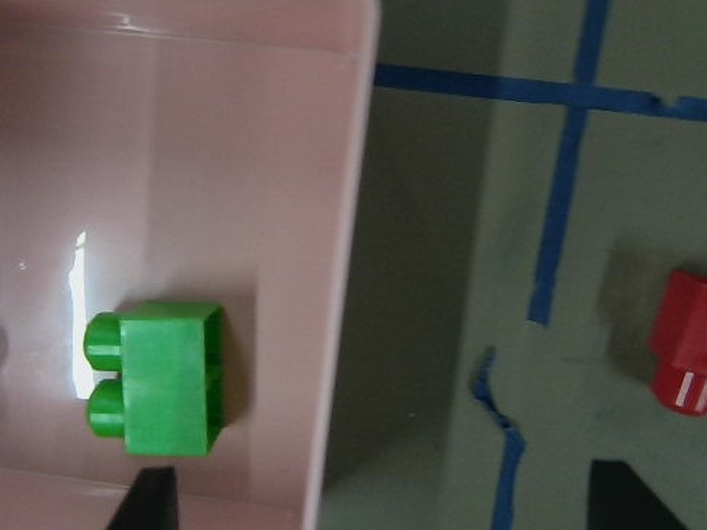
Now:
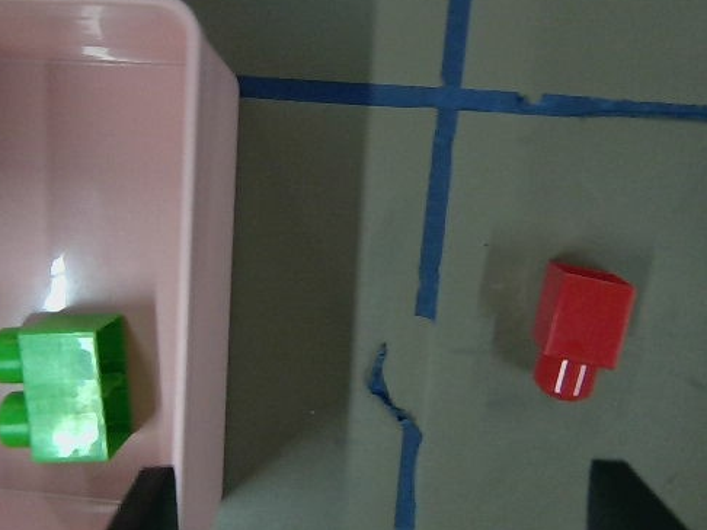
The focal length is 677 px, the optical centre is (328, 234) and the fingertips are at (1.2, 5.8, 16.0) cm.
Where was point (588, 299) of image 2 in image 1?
out of view
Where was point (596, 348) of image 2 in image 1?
out of view
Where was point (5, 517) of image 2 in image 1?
[90, 509]
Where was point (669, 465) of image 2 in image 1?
out of view
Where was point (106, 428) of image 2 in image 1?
[207, 423]
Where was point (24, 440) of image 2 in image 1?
[117, 430]
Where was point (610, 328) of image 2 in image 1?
out of view
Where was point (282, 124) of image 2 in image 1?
[401, 114]
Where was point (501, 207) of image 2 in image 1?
[626, 212]
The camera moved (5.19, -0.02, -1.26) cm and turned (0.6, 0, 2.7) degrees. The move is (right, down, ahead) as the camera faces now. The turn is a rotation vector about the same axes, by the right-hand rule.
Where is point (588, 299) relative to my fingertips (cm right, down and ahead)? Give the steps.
Same point in image 1: out of view, so can't triangulate
Depth ≈ 28.6 cm
Right of the camera = (x - centre x) · depth / focal length = (588 - 328) · 28.6 / 677 = 11.0 cm
Down from the camera = (y - centre y) · depth / focal length = (299 - 234) · 28.6 / 677 = 2.7 cm
Offset = (right, down, depth) - fingertips = (11.0, 2.7, 28.6) - (1.2, 5.8, 16.0) = (9.8, -3.1, 12.6) cm
If I closed now, would that point be between the fingertips? no
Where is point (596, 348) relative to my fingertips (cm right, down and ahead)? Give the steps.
Same point in image 1: out of view, so can't triangulate
Depth ≈ 28.8 cm
Right of the camera = (x - centre x) · depth / focal length = (596 - 328) · 28.8 / 677 = 11.4 cm
Down from the camera = (y - centre y) · depth / focal length = (348 - 234) · 28.8 / 677 = 4.8 cm
Offset = (right, down, depth) - fingertips = (11.4, 4.8, 28.8) - (1.2, 5.8, 16.0) = (10.2, -1.0, 12.8) cm
If I closed now, would that point be between the fingertips? no
